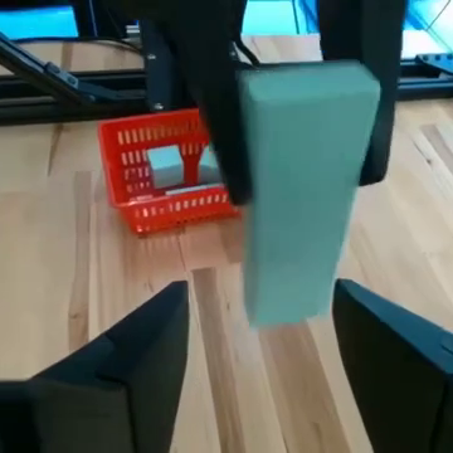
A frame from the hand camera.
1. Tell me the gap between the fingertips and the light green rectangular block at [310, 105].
5.0 centimeters
